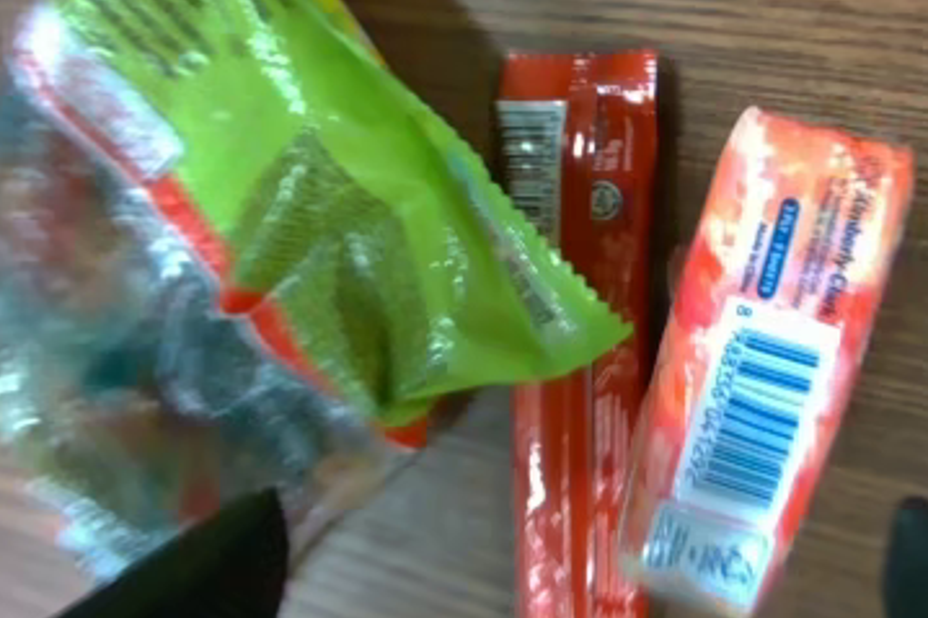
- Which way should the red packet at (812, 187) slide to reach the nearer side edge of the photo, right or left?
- right
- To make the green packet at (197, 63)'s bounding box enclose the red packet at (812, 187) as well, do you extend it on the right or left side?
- right
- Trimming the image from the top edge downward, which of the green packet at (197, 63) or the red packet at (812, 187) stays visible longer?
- the red packet
